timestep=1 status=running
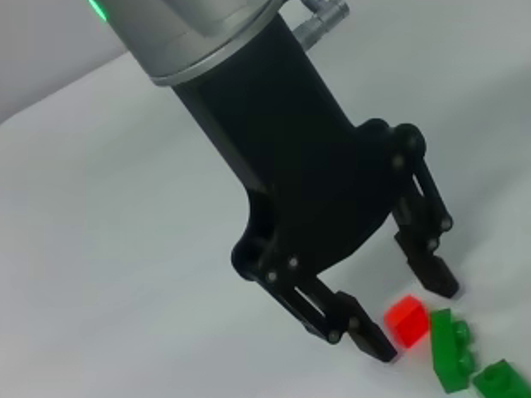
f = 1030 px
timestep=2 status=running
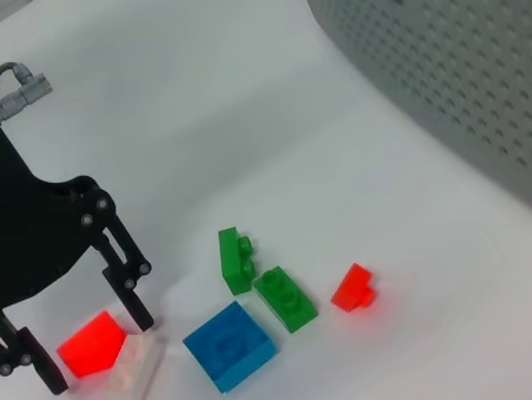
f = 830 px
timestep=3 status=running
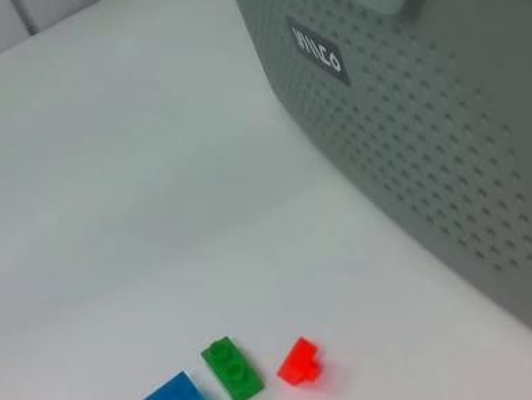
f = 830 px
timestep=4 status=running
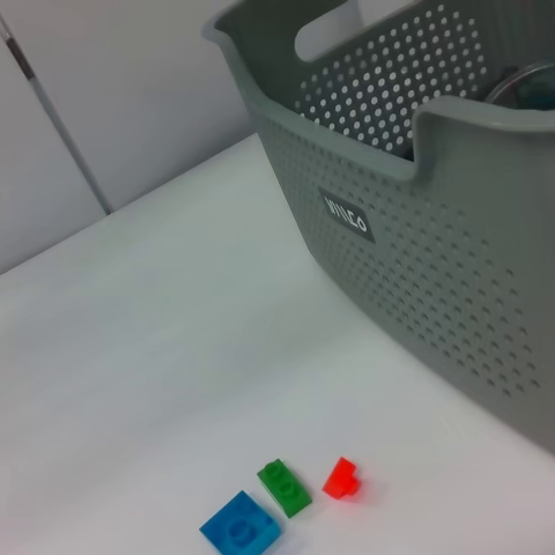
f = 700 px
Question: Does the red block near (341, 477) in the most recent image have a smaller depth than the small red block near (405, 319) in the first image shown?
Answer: Yes

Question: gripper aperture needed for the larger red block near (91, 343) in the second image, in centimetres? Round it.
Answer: About 3 centimeters

